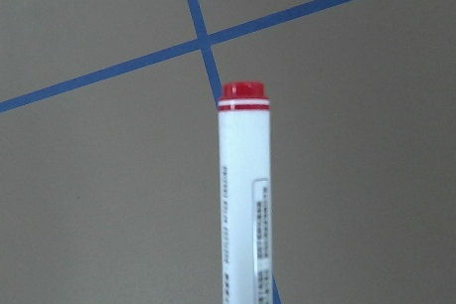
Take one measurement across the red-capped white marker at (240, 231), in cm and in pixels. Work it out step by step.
Real size ~ 1.4 cm
Edge pixels: (222, 231), (272, 231)
Size in the image = 272 - 222 = 50 px
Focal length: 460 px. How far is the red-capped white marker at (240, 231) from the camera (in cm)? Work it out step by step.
Depth = focal length * real size / size in the image = 460 * 1.4 / 50 = 12.9 cm
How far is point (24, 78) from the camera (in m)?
0.470
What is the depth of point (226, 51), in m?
0.423
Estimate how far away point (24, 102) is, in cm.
47.4
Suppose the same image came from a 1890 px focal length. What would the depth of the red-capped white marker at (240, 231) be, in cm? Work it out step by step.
Depth = focal length * real size / size in the image = 1890 * 1.4 / 50 = 52.9 cm
